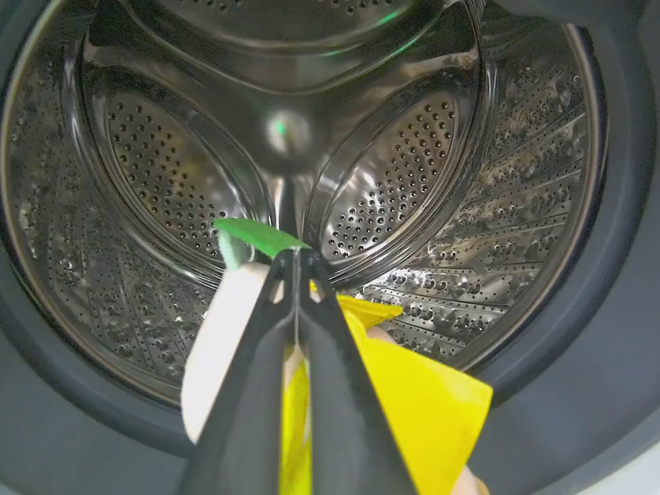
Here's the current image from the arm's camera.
Determine whether the shiny steel drum located at (308, 172) is positioned farther from the camera than the surface at (602, 346).
[a] No
[b] Yes
b
What depth would a depth sensor at the camera report for the surface at (12, 229)?
[a] 150 mm
[b] 284 mm
[c] 79 mm
[d] 42 mm
a
what's the real distance the shiny steel drum located at (308, 172) to the surface at (25, 285)
[a] 602 mm
[b] 355 mm
[c] 209 mm
[d] 1020 mm
b
Identify the one closer to the camera: the surface at (25, 285) or the surface at (419, 92).
[a] the surface at (419, 92)
[b] the surface at (25, 285)
b
Need to know if the surface at (125, 359) is further from the camera than the surface at (29, 312).
[a] Yes
[b] No
a
